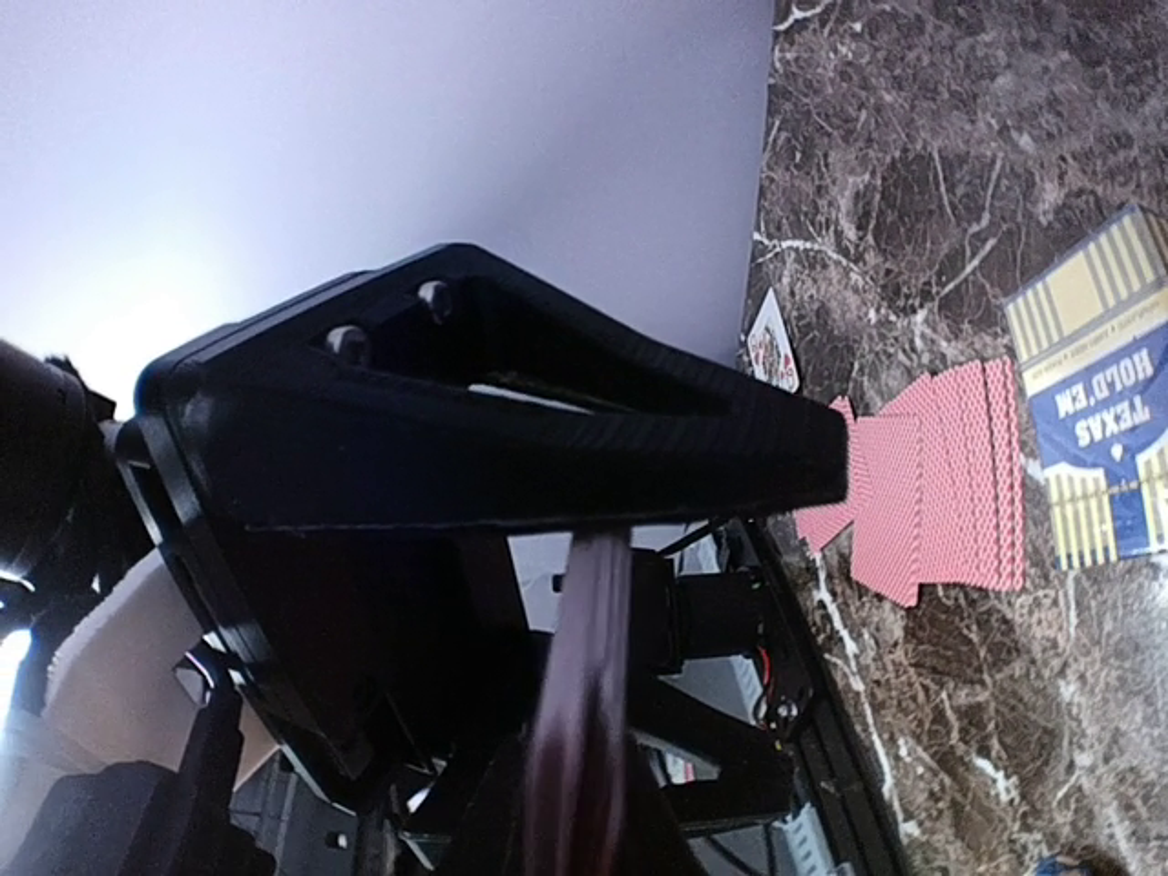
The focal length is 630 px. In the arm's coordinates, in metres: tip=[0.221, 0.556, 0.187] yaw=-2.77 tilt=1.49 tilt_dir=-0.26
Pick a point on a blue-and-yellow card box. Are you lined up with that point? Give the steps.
Blue-and-yellow card box: at (1088, 323)
Going straight down, the gripper lands: right of the image
Offset right in the image: about -0.012 m
Offset up in the image: about 0.091 m
Image right, in the arm's axes = (cos(yaw), sin(yaw)) = (cos(-2.77), sin(-2.77)) = (-0.932, -0.363)
Image up, in the arm's axes = (-sin(yaw), cos(yaw)) = (0.363, -0.932)
Move = offset right * image right + offset up * image up = -0.012 * (-0.932, -0.363) + 0.091 * (0.363, -0.932) = (0.044, -0.080) m
New position = tip + move = (0.221, 0.556) + (0.044, -0.080) = (0.265, 0.476) m
Length of the move = sqrt(0.044^2 + (-0.080)^2) = 0.091 m
Lined up (within 0.02 m)? 0.091 >= 0.02, so no
